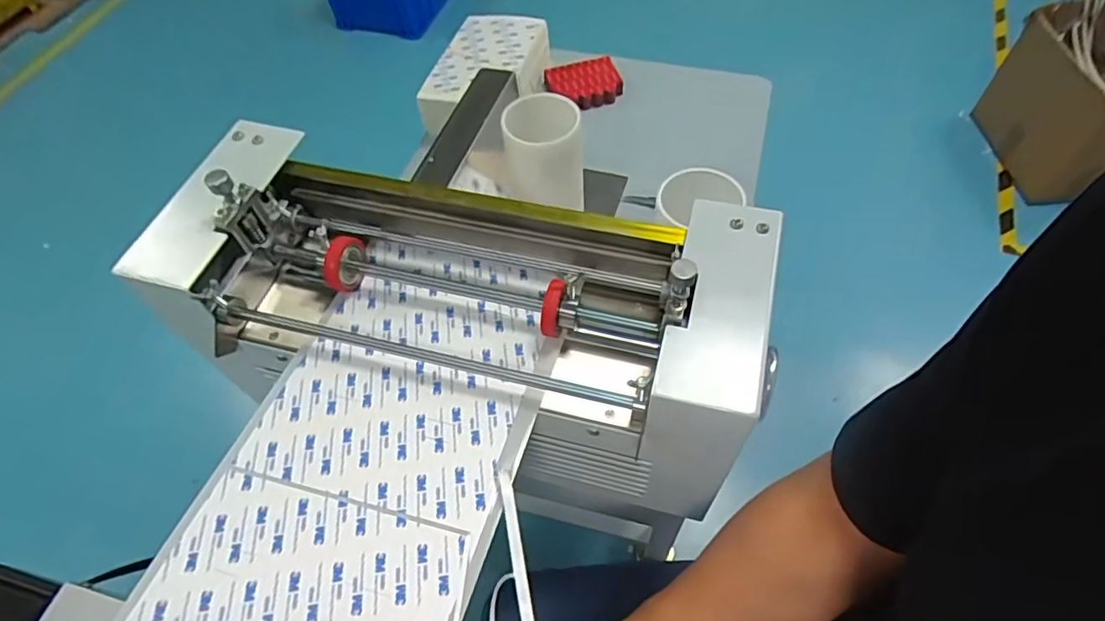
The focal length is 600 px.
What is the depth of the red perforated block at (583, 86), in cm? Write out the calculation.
Edge pixels: (546, 90), (620, 73)
Physical span ≈ 11.9 cm
Span in pixels = √((620 - 546)² + (90 - 73)²) = 76 px
Distance from the camera = focal length × physical span / span in pixels = 600 × 11.9 / 76 = 93.9 cm
